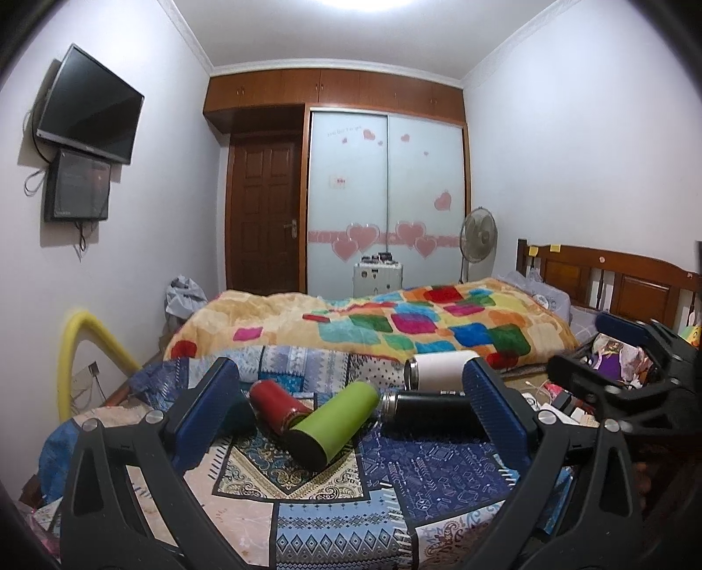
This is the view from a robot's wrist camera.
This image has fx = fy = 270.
When you look at this picture and think about how far things are from the camera, which would you say is nearer, the spot at pixel (x=309, y=299) or the spot at pixel (x=278, y=93)? Format: JSON Answer: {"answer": "spot at pixel (x=309, y=299)"}
what is distance between the spot at pixel (x=278, y=93) and the spot at pixel (x=413, y=467)
(Unit: cm) A rough figure will do. Format: JSON Answer: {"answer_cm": 270}
i need the depth for the spot at pixel (x=404, y=277)
(Unit: cm) A rough figure will do. Format: JSON Answer: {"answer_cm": 240}
Report the depth value at the spot at pixel (x=413, y=467). (Unit: cm) A rough figure will do. Format: JSON Answer: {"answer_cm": 28}
Depth to the spot at pixel (x=168, y=304), please. (Unit: cm) A rough figure will do. Format: JSON Answer: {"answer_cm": 155}
